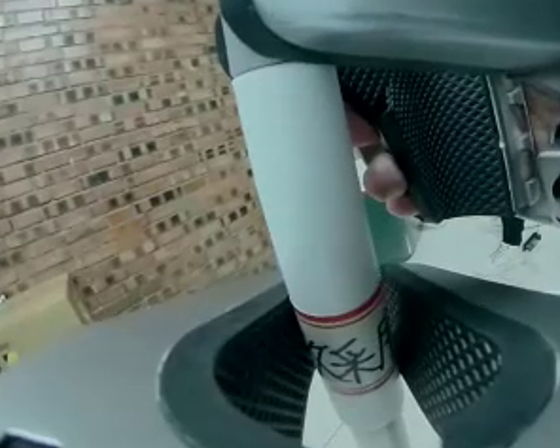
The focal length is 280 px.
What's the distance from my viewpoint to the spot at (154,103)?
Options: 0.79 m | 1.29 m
1.29 m
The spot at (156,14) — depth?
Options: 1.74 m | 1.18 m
1.18 m
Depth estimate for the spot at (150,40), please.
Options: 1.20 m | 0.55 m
1.20 m
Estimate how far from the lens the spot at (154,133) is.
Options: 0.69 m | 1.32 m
1.32 m
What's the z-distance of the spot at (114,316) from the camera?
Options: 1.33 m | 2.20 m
1.33 m
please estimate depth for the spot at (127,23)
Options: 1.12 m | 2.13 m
1.12 m
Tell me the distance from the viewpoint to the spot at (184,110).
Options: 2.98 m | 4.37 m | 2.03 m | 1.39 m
1.39 m
